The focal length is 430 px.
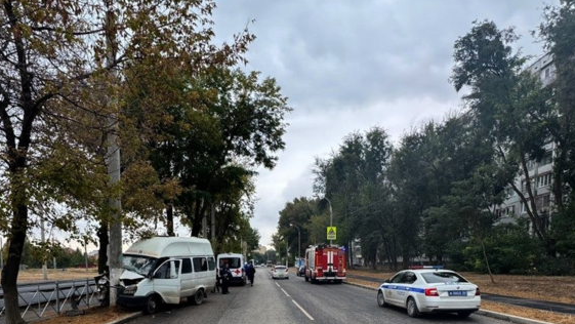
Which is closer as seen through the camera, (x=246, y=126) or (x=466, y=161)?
(x=246, y=126)

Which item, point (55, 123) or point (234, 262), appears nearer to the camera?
point (55, 123)

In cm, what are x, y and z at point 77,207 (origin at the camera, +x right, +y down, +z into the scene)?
(-489, 108, 991)

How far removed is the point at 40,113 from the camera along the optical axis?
31.3 ft

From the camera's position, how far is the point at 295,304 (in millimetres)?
15807

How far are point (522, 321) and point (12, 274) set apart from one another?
41.5 ft

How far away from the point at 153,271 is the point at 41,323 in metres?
3.70

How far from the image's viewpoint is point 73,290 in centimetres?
1428

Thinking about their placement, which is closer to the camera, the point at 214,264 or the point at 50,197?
the point at 50,197

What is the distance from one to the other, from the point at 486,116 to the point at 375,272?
68.7 ft

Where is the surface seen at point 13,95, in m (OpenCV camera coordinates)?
(-5.76, -1.37, 9.09)

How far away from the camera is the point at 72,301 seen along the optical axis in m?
13.4

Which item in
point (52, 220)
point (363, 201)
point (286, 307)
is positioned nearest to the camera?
point (52, 220)

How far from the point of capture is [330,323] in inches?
427

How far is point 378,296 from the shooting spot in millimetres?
14969

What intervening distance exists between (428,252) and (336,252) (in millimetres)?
17595

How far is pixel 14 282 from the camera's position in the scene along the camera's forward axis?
9.56 meters

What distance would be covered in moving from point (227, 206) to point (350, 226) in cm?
1404

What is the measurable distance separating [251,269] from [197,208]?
20.5 feet

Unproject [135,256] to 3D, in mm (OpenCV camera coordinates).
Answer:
(-5255, 3308, 14642)

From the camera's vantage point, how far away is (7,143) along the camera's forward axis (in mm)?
9384

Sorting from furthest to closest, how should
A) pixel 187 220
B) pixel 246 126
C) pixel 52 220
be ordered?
pixel 187 220
pixel 246 126
pixel 52 220

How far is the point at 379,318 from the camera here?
11.8 meters
